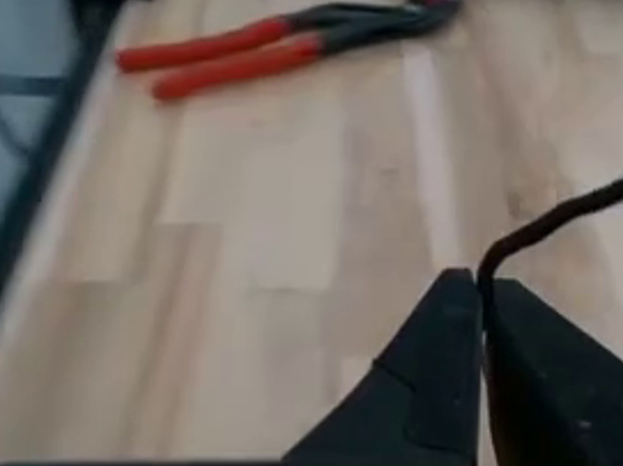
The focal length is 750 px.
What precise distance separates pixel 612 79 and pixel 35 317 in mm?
367

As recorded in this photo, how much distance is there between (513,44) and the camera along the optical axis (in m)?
0.491

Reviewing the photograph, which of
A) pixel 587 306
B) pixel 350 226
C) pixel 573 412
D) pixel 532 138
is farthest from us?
pixel 532 138

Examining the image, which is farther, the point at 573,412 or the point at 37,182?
the point at 37,182

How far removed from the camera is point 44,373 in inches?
12.15

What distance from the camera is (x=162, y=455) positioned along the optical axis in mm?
284

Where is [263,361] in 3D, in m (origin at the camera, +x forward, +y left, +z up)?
(0.313, 0.018, -0.052)

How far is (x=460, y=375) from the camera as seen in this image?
7.3 centimetres

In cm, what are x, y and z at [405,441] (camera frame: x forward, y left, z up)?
(6.1, -0.8, -1.7)

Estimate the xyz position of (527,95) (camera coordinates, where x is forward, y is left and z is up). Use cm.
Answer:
(45.0, -13.6, 8.6)

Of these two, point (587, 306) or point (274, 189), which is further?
point (274, 189)

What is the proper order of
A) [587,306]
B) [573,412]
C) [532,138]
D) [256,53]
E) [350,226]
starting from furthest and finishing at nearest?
[256,53] > [532,138] > [350,226] > [587,306] > [573,412]

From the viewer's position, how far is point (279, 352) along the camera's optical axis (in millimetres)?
316

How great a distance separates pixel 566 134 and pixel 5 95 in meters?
1.492

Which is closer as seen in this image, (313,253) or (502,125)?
(313,253)

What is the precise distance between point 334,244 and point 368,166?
0.197 ft

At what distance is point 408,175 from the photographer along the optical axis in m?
0.395

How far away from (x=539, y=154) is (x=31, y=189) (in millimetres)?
266

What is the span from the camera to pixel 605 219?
374 millimetres

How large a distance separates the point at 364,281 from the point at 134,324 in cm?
10.0

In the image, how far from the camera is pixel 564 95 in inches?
17.78

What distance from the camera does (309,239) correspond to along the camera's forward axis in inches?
14.16

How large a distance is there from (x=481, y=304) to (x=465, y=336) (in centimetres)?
1.2
